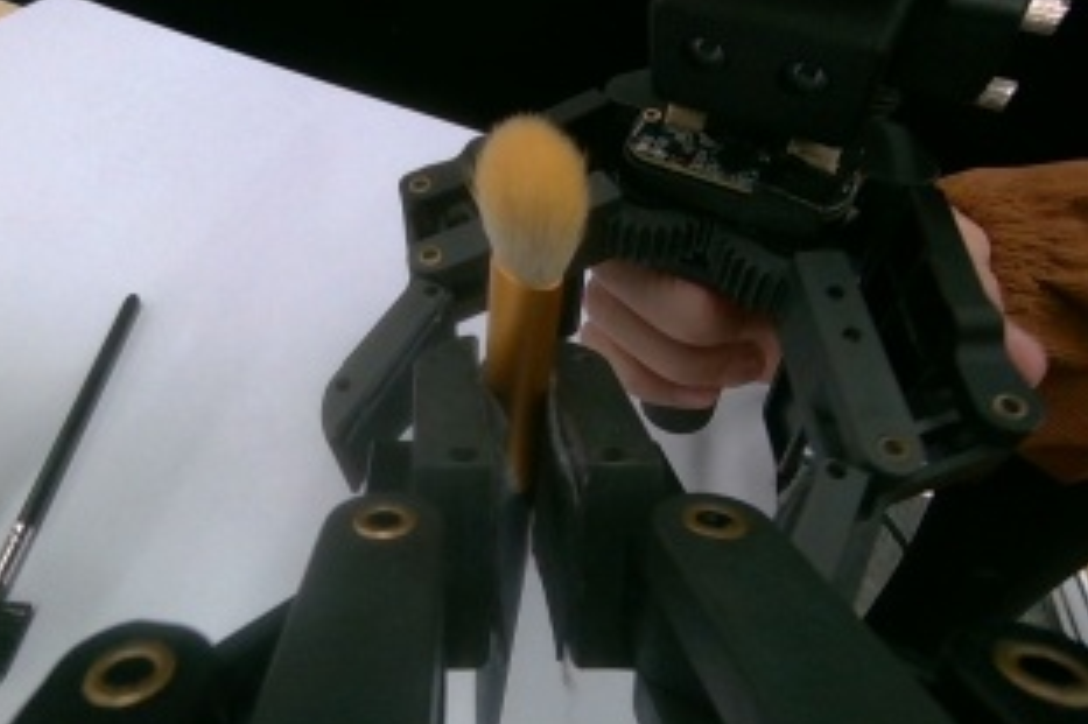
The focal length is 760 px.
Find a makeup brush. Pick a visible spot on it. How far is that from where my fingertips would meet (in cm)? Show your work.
Where the fingertips would meet: at (499, 404), depth ≈ 11.4 cm
Makeup brush: at (530, 183), depth ≈ 7.7 cm
Forward = object depth - fingertip depth = 7.7 - 11.4 = -3.7 cm
Right of the fingertips ≈ 0.0 cm
Down from the fingertips ≈ -2.5 cm
Distance = sqrt(forward^2 + right^2 + down^2) = sqrt((-3.7)^2 + 0.0^2 + (-2.5)^2) = 4.5 cm
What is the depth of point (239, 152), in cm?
42.0
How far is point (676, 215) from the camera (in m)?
0.165
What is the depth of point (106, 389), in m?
0.289
